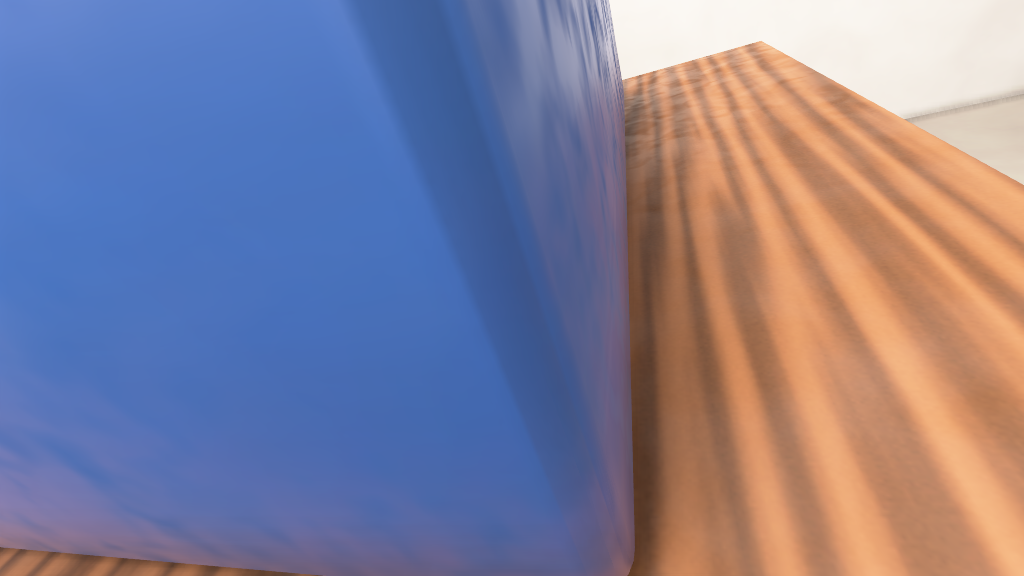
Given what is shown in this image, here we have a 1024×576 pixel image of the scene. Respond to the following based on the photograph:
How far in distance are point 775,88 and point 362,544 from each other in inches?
21.40

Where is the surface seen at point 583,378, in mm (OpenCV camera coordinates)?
(16, 20, 101)

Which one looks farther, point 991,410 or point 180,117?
point 991,410

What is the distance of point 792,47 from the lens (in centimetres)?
160.5

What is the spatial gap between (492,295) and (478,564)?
0.322 feet

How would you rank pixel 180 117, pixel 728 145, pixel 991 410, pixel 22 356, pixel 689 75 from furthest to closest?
1. pixel 689 75
2. pixel 728 145
3. pixel 991 410
4. pixel 22 356
5. pixel 180 117

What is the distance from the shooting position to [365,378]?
9.2 cm

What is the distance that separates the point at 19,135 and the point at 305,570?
0.156m

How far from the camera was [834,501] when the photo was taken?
0.454ft

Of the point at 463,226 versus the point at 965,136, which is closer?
the point at 463,226

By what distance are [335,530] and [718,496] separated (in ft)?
0.405

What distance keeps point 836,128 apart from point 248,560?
455 millimetres

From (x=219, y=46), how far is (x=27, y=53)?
1.26 inches

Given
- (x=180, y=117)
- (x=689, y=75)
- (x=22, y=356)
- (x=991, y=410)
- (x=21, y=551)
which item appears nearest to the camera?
(x=180, y=117)

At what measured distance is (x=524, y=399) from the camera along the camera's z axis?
89 mm

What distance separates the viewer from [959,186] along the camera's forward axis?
0.246 metres

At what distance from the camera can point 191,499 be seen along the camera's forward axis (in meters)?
0.146

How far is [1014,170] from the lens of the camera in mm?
1229

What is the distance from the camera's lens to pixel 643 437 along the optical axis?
177mm

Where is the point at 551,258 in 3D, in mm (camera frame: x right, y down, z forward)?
(8, -6, 89)

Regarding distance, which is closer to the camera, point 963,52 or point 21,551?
point 21,551

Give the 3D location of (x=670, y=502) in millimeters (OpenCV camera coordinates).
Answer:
(54, 73, 153)

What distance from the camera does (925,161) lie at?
27.6cm
